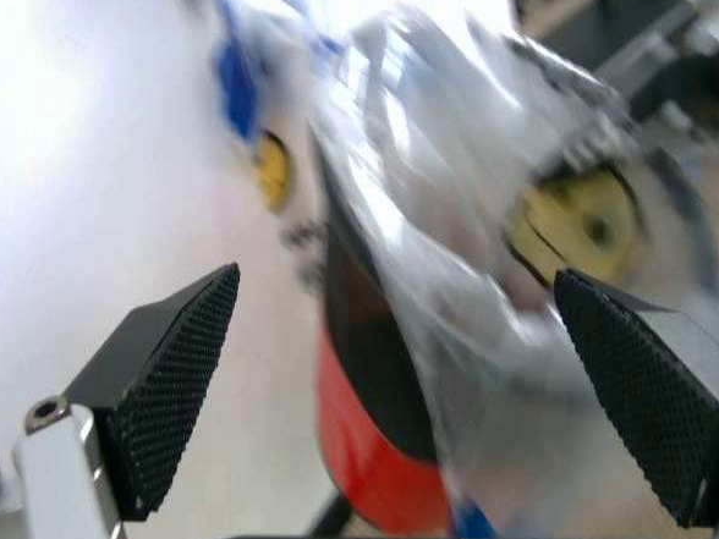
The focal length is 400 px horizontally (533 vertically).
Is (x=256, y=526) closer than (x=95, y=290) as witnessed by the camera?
No

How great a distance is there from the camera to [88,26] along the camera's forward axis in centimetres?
34.5

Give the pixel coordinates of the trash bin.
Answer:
[380,432]

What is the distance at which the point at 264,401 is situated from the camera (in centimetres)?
48.3

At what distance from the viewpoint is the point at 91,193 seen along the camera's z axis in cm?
35.8

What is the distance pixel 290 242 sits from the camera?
47.0 cm

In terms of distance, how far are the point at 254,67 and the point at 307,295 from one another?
0.219 m

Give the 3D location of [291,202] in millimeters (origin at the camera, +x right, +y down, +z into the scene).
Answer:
(-75, -56, 444)

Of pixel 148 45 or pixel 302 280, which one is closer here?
pixel 148 45

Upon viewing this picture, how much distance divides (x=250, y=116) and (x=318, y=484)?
37.3 centimetres

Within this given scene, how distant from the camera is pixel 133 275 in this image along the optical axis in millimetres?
385

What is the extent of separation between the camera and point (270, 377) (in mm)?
485

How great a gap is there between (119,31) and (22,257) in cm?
16.9

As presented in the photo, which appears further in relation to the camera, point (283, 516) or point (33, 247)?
point (283, 516)

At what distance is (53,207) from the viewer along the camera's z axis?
34.3cm

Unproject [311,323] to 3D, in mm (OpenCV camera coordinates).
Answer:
(-61, 52, 509)

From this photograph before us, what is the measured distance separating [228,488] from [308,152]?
30.8cm

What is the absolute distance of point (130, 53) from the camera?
366mm
